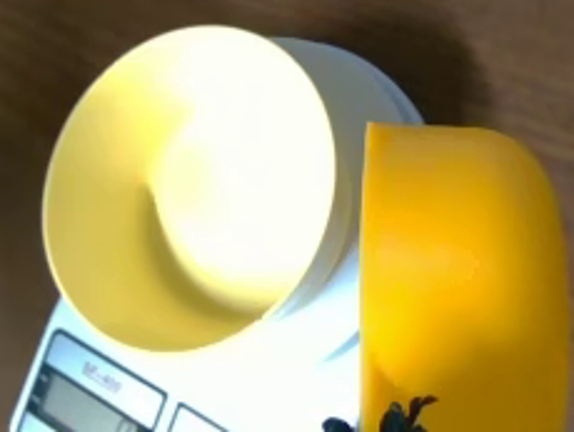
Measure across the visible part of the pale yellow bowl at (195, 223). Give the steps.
Real size ≈ 11.4 cm
Opposite edges: (152, 40), (226, 338)
Size in pixels = √((226 − 152)² + (338 − 40)²) = 307 px
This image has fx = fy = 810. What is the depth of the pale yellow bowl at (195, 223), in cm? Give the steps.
Distance = focal length × real size ÷ size in pixels = 810 × 11.4 ÷ 307 = 30.1 cm
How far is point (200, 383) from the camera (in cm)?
33.4
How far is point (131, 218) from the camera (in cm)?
32.9
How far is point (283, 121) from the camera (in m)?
0.31
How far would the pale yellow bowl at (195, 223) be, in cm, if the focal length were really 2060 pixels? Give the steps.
Distance = focal length × real size ÷ size in pixels = 2060 × 11.4 ÷ 307 = 76.5 cm
